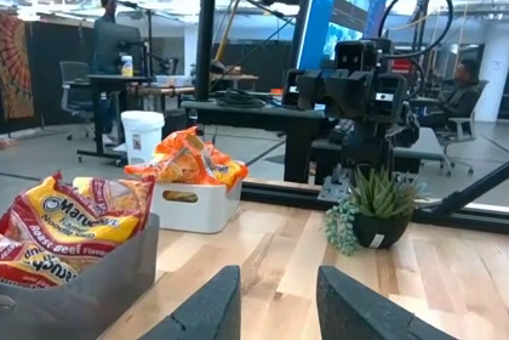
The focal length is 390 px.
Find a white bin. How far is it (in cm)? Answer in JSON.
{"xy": [201, 216], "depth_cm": 61.8}
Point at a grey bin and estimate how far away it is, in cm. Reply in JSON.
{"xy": [35, 324], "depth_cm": 31.7}
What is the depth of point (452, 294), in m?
0.48
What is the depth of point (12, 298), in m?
0.31
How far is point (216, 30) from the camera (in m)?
1.25
